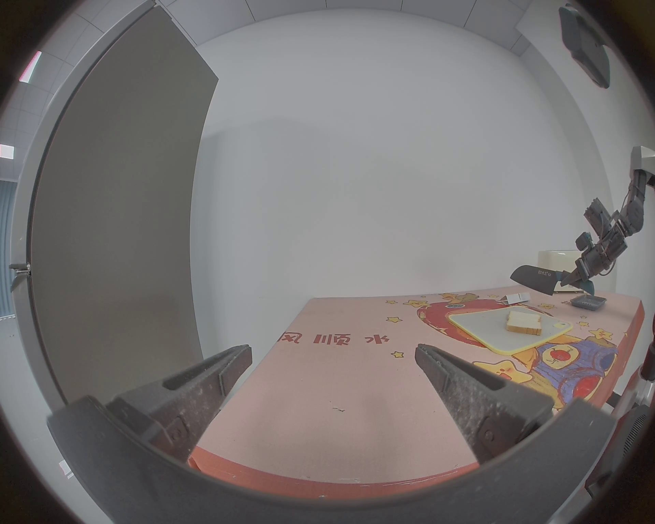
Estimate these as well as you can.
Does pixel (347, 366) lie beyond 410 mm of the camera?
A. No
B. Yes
A
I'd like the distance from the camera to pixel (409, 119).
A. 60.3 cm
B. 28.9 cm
A
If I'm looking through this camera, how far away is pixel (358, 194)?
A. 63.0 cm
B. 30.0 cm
A
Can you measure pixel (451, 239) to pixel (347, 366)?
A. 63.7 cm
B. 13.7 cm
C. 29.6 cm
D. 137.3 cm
A
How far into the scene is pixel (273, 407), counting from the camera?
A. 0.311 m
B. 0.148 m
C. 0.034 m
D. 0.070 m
B
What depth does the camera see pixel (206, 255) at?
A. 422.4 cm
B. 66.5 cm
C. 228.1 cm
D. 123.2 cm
B
